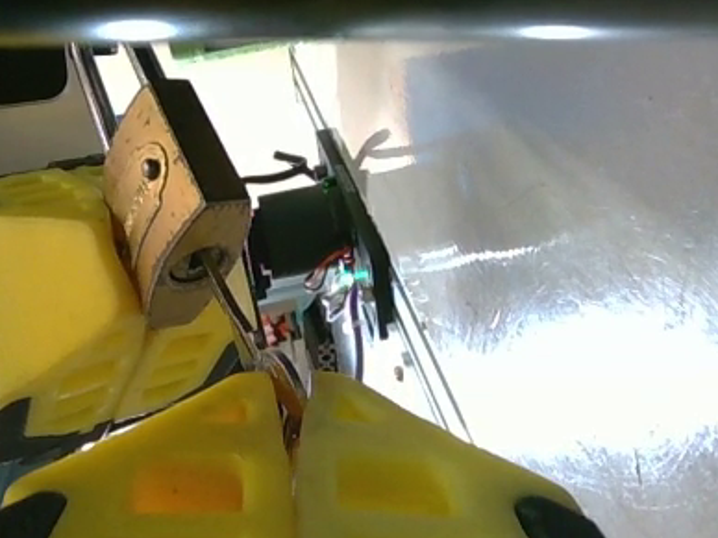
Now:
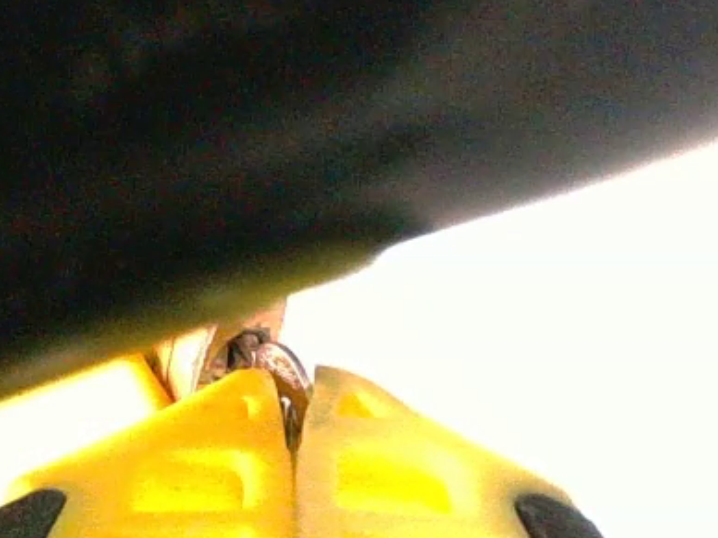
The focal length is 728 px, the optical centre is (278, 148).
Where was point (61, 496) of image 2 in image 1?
on the gripper
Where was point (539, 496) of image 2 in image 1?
on the gripper
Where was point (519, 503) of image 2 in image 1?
on the gripper
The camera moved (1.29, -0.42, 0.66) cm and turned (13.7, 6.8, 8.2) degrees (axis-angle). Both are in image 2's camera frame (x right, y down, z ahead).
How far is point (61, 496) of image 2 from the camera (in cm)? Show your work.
Same point in image 1: it moves with the camera, so can't triangulate
Depth by eye ~ 6.3 cm
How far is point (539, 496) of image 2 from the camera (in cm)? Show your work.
Same point in image 1: it moves with the camera, so can't triangulate
Depth by eye ~ 6.3 cm
